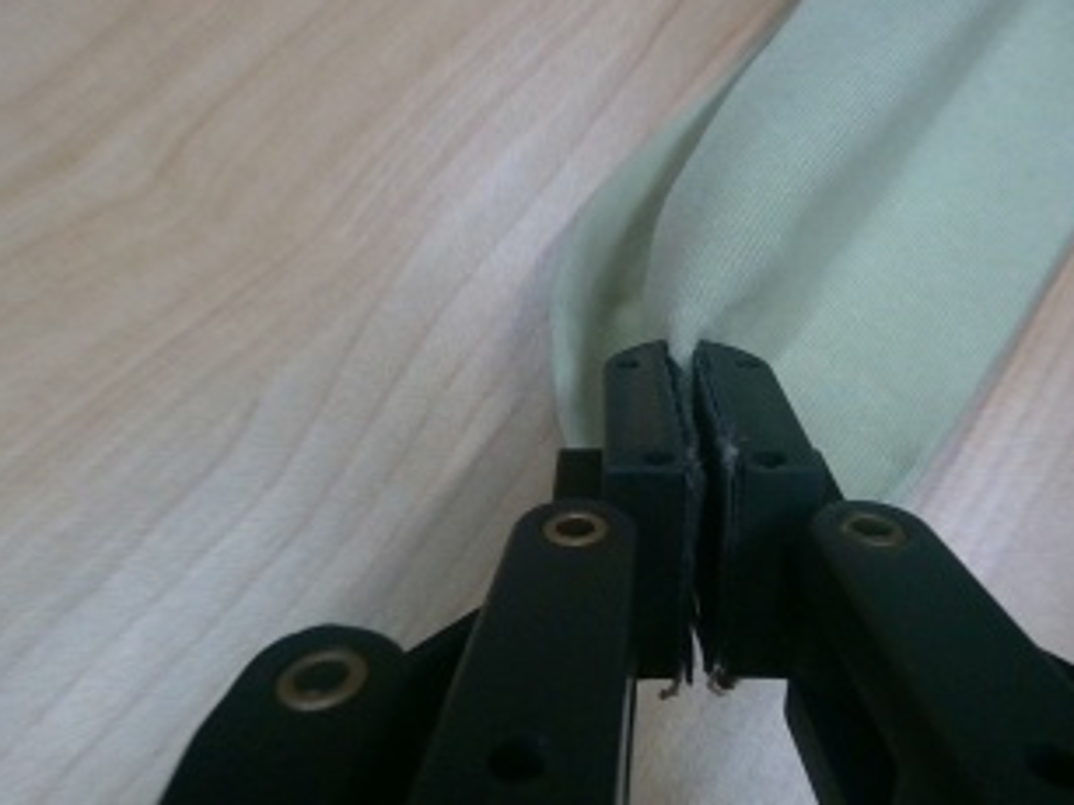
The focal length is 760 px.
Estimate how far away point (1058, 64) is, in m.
0.164
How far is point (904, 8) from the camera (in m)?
0.160
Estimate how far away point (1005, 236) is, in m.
0.148
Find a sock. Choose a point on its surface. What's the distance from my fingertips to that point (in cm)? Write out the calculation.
Where the fingertips would meet: at (677, 429), depth ≈ 11.2 cm
Sock: at (837, 225), depth ≈ 13.9 cm
Forward = object depth - fingertip depth = 13.9 - 11.2 = 2.7 cm
Right of the fingertips ≈ 3.2 cm
Down from the fingertips ≈ -3.6 cm
Distance = √(forward² + right² + down²) = √(2.7² + 3.2² + (-3.6)²) = 5.5 cm
